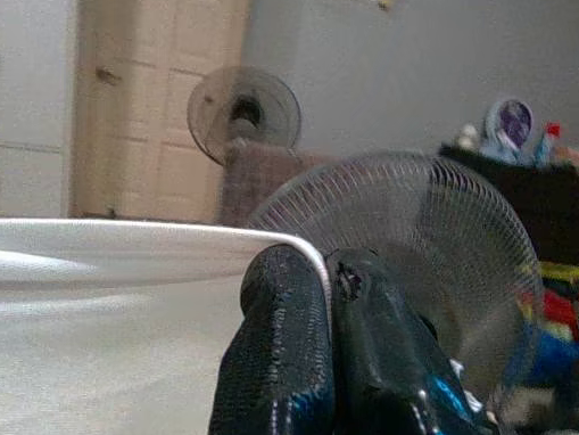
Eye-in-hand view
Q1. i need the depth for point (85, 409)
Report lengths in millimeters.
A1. 129 mm

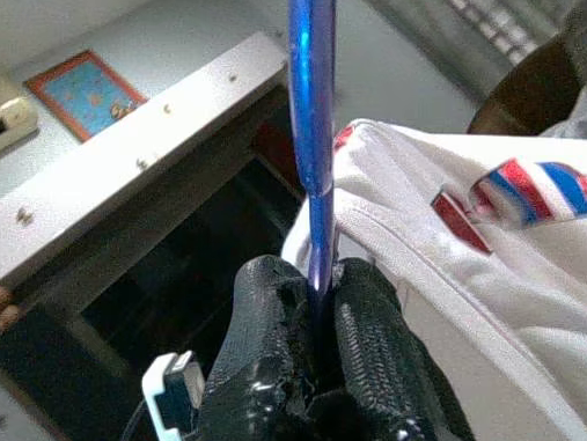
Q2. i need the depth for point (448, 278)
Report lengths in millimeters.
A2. 163 mm

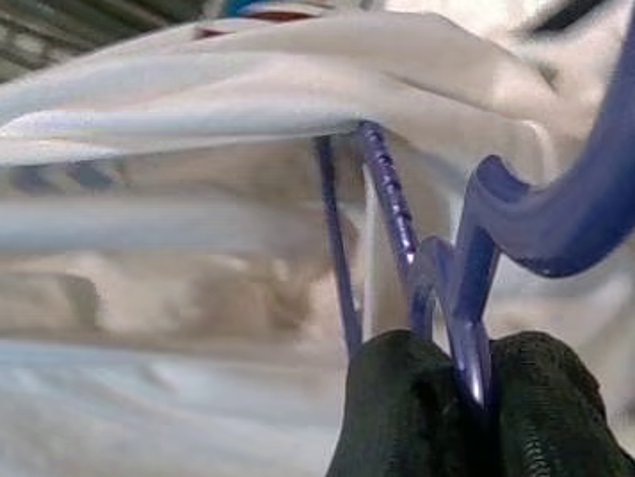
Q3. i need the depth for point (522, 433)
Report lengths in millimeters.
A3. 69 mm

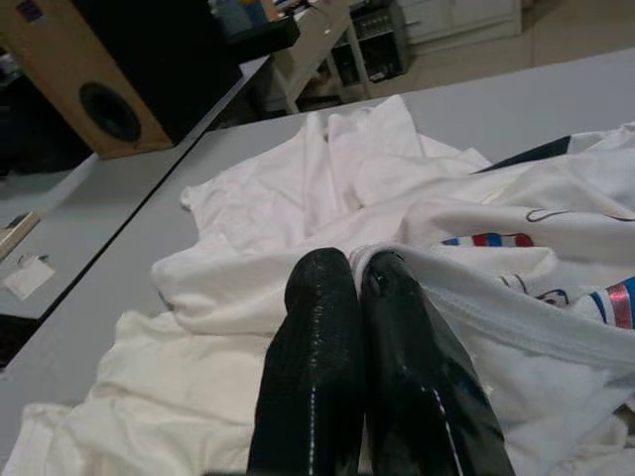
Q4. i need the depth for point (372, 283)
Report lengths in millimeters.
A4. 80 mm

